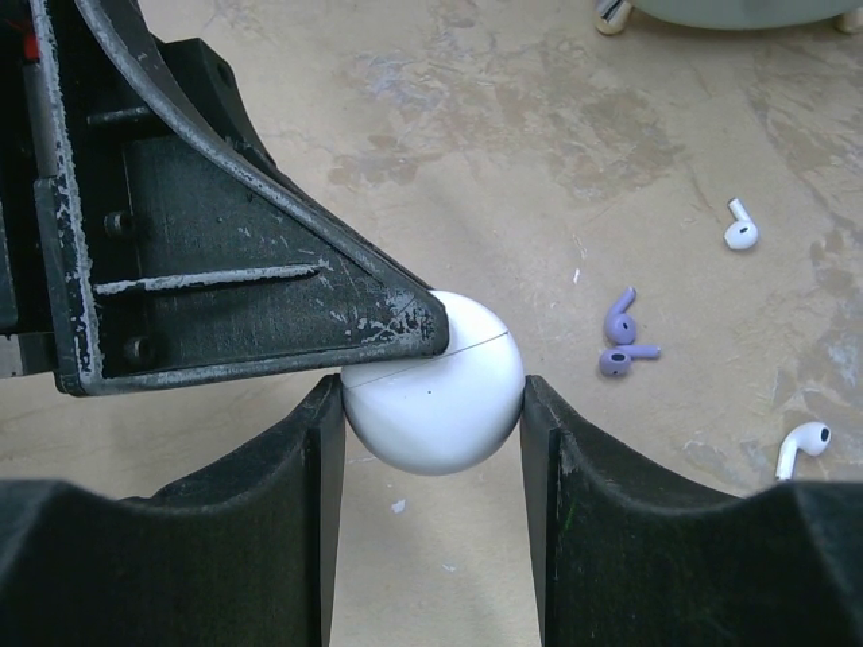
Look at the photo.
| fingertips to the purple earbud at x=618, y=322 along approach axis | 3.6 inches |
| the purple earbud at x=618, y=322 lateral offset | 3.7 inches to the right |
